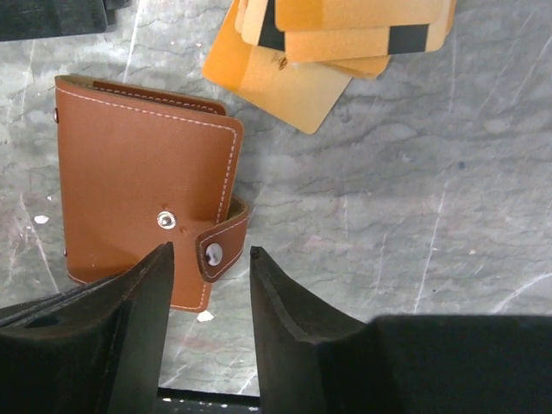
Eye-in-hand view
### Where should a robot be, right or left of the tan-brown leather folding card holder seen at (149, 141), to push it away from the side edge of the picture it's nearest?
left

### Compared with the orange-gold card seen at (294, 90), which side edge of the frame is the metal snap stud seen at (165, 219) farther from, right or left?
right

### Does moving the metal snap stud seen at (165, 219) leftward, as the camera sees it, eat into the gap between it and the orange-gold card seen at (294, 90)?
no

